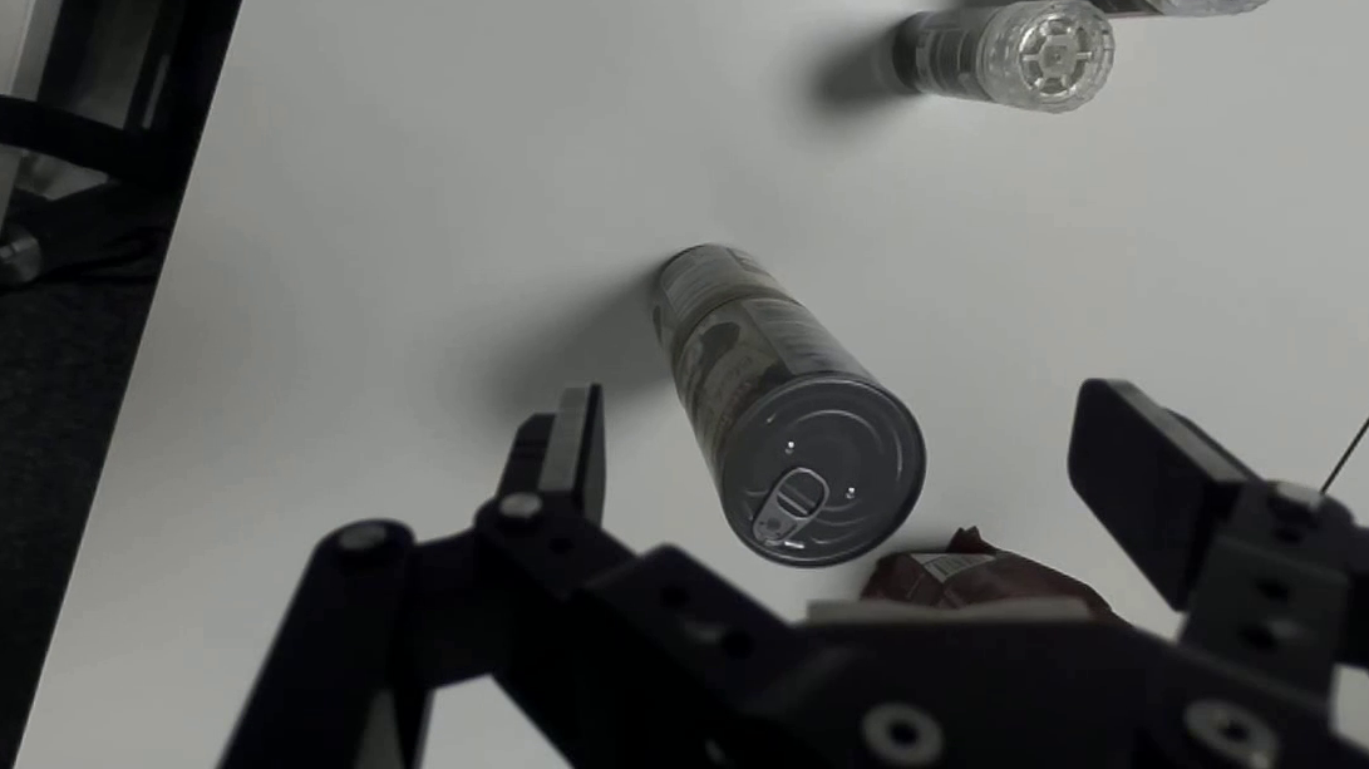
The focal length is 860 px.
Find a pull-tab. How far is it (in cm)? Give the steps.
Location: (793, 503)
Edge pixels: (767, 543), (815, 471)
Apparent size = √((815 - 767)² + (543 - 471)²) = 87 px
Real size ≈ 3.1 cm
Distance from the camera = focal length × real size / apparent size = 860 × 3.1 / 87 = 30.6 cm
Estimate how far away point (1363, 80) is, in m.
0.513
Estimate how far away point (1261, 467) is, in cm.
58.9
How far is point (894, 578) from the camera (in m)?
0.552
